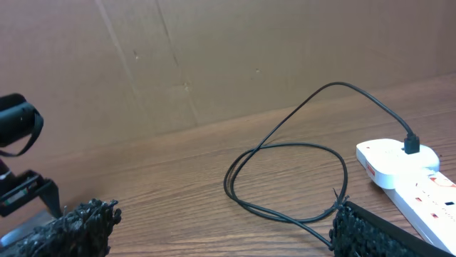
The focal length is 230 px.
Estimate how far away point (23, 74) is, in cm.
63.7
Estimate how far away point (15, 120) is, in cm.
34.3
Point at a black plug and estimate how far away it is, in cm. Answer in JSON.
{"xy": [412, 140], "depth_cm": 26.2}
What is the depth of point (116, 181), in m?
0.507
